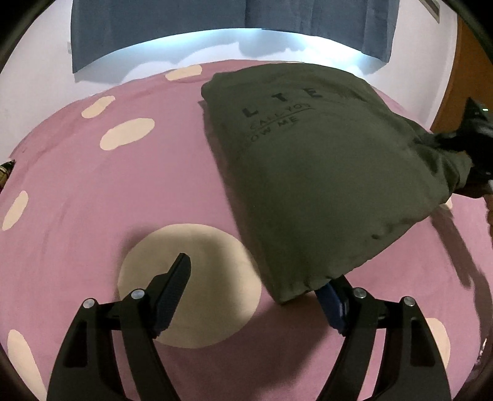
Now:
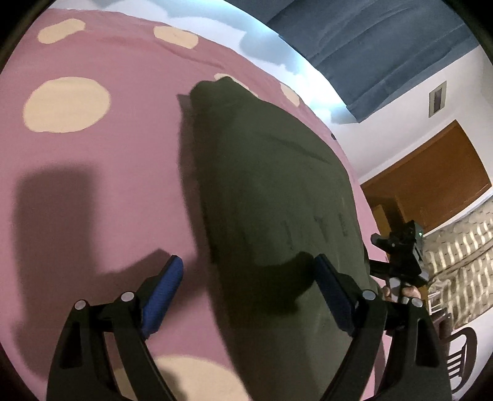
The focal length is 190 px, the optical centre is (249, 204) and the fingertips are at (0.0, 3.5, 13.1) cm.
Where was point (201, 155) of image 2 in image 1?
[220, 124]
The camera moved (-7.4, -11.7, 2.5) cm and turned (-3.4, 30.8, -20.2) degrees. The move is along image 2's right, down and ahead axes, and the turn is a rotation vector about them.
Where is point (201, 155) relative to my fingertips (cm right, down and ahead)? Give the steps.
Match in image 1: (220, 124)
Lens distortion: too large to triangulate
Depth ≈ 16.2 cm
Right of the camera ≈ -4.3 cm
Down from the camera ≈ -4.4 cm
Offset = (right, down, depth) - fingertips = (-4.3, -4.4, 16.2) - (0.0, 3.5, 13.1) = (-4.3, -7.9, 3.1) cm
Between the fingers? no
